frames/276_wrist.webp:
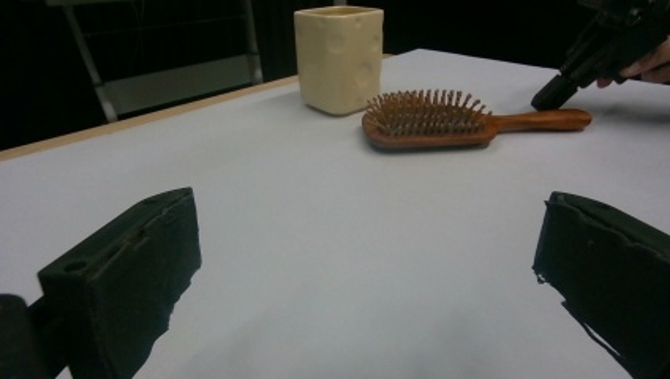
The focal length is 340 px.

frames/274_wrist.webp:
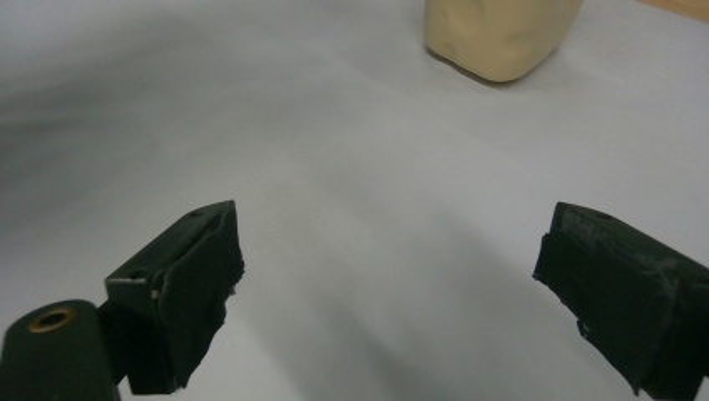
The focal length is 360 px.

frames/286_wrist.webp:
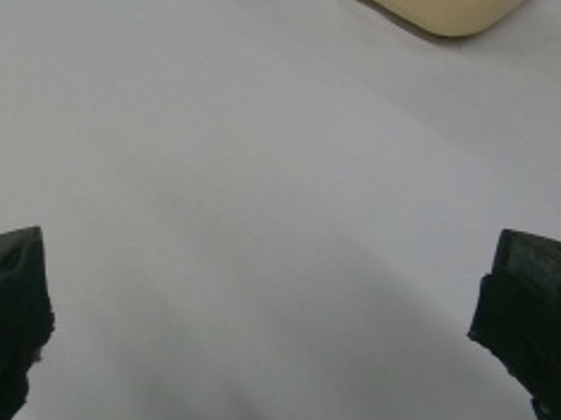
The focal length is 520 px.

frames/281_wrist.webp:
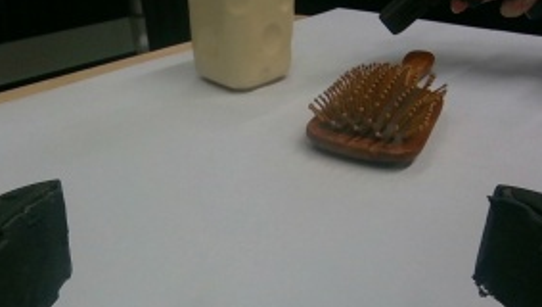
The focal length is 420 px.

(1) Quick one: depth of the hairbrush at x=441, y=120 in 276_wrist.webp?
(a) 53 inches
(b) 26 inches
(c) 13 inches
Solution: (c) 13 inches
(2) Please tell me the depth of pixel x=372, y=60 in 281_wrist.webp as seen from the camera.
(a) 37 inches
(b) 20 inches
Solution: (b) 20 inches
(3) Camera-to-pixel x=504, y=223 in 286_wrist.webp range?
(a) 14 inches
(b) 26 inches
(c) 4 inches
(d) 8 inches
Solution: (d) 8 inches
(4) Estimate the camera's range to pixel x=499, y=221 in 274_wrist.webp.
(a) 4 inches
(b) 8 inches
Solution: (b) 8 inches
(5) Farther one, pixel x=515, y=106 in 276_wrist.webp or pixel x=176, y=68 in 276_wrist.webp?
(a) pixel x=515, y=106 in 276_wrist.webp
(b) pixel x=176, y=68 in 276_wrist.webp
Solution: (b) pixel x=176, y=68 in 276_wrist.webp
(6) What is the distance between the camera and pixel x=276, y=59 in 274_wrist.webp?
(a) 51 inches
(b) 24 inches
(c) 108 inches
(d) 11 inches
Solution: (d) 11 inches
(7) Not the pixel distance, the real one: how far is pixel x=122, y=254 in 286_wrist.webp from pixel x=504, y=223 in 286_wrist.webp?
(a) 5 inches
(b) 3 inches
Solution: (a) 5 inches
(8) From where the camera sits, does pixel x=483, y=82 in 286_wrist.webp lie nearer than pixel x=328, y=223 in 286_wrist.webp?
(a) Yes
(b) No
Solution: (b) No
